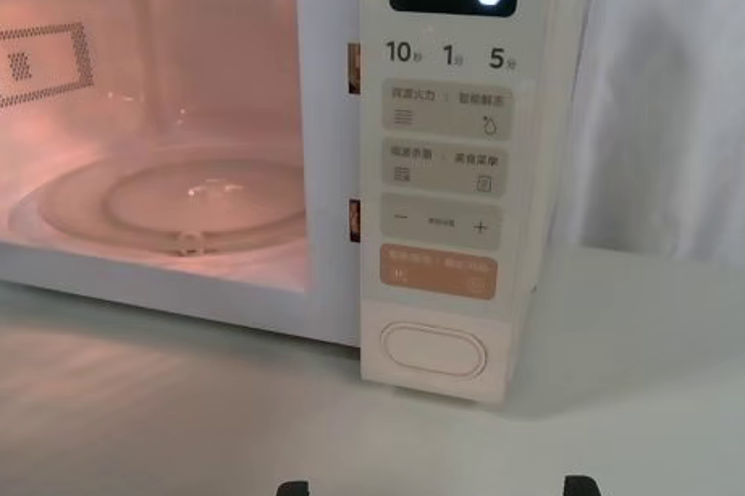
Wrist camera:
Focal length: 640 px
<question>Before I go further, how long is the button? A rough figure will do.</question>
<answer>6 cm</answer>
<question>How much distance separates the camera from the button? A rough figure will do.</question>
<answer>34 cm</answer>
